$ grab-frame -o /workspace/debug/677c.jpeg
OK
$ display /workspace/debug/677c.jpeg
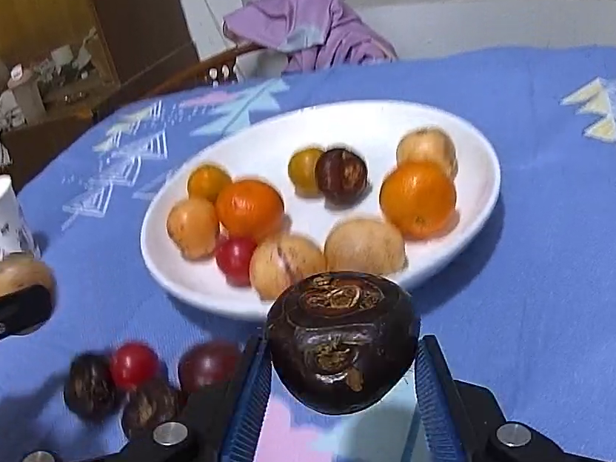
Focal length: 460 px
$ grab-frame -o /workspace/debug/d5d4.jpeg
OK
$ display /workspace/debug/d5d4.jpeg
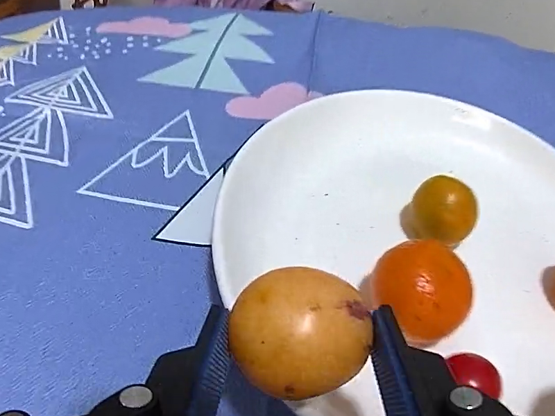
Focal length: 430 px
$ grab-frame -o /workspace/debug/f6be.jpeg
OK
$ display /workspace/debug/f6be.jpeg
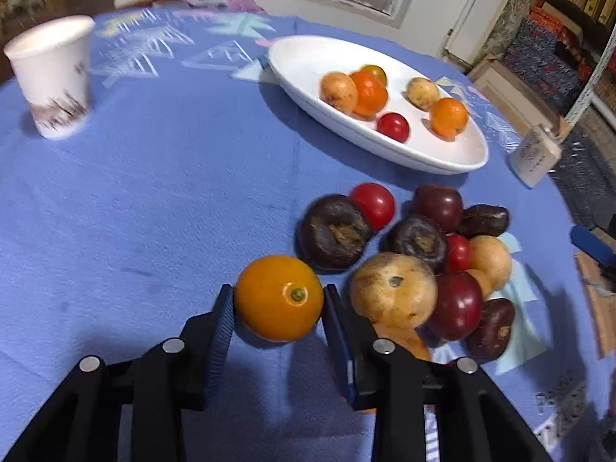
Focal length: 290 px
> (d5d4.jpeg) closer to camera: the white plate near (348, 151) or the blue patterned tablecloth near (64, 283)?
That's the blue patterned tablecloth.
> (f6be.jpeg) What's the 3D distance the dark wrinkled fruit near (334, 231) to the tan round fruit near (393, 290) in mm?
roughly 43 millimetres
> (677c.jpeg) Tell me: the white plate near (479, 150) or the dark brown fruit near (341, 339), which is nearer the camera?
I'd say the dark brown fruit.
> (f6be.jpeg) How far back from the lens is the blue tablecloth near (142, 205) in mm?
Maybe 154 millimetres.
